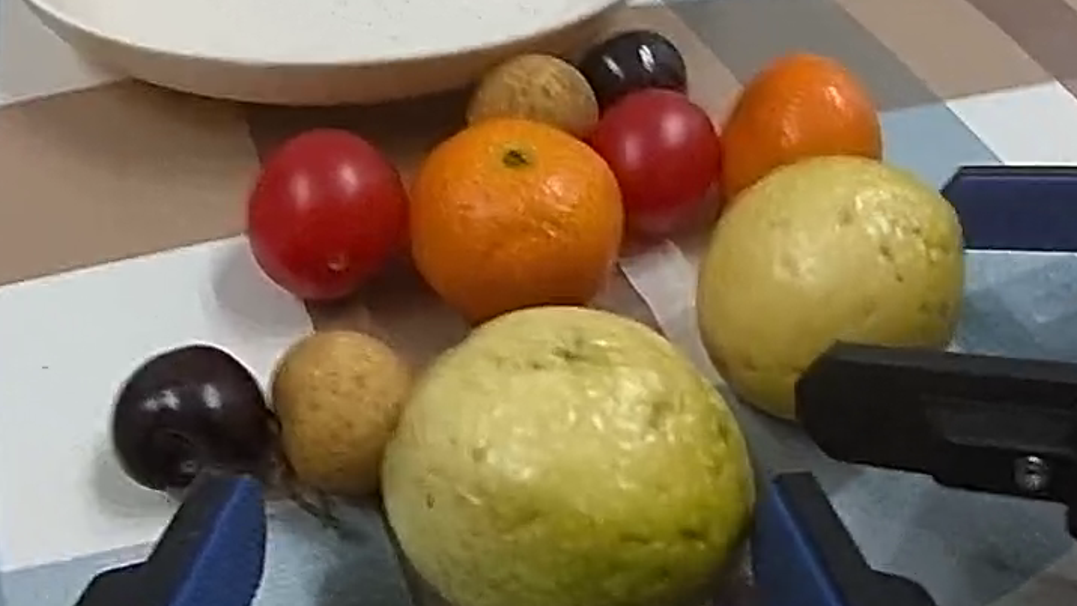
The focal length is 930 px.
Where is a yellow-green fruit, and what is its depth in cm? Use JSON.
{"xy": [567, 483], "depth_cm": 12.9}
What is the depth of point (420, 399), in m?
0.145
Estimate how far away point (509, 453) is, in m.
0.132
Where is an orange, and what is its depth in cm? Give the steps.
Position in the image: (516, 212)
Endpoints: (410, 233), (619, 197)
Size in the image = sqrt((619 - 410)^2 + (233 - 197)^2) = 212 px
True size: about 4.3 cm
Depth = focal length * true size / size in the image = 930 * 4.3 / 212 = 18.9 cm
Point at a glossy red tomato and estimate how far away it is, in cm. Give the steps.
Position in the image: (324, 212)
Endpoints: (265, 272), (382, 155)
Size in the image = sqrt((382 - 265)^2 + (272 - 155)^2) = 165 px
True size: about 3.4 cm
Depth = focal length * true size / size in the image = 930 * 3.4 / 165 = 19.2 cm
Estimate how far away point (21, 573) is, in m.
0.148
